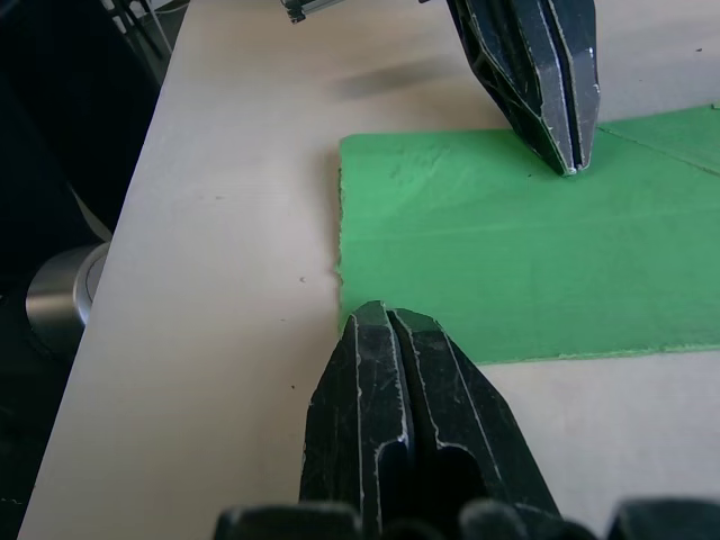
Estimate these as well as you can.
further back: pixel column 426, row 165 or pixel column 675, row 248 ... Pixel column 426, row 165.
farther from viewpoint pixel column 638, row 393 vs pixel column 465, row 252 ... Pixel column 465, row 252.
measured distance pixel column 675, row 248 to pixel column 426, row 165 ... 6.7 centimetres.
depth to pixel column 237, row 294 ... 11.9 centimetres.
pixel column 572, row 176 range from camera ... 12.2 centimetres.
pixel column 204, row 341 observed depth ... 11.2 centimetres.
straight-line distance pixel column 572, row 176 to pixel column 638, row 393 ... 6.1 centimetres.
